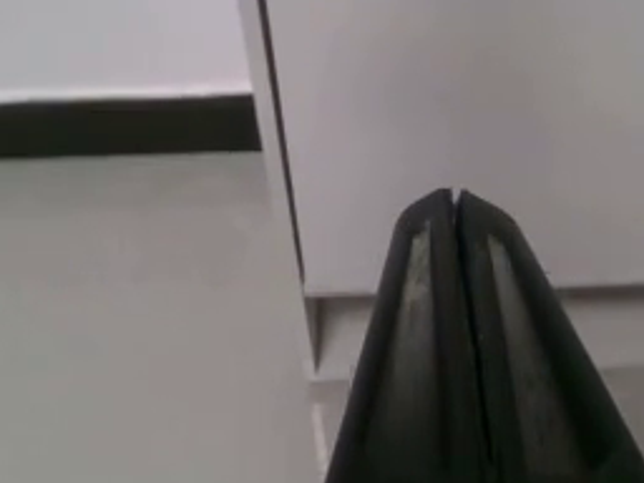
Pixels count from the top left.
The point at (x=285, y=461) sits 22.9 in from the camera.
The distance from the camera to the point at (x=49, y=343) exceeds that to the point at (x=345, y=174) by 9.0 in.
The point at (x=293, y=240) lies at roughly 18.0 in from the camera.
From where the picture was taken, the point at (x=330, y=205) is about 17.2 in away.
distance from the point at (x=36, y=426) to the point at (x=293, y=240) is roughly 10.9 in
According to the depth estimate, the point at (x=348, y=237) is 18.1 in from the camera.
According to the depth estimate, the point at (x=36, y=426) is 23.9 in from the camera.
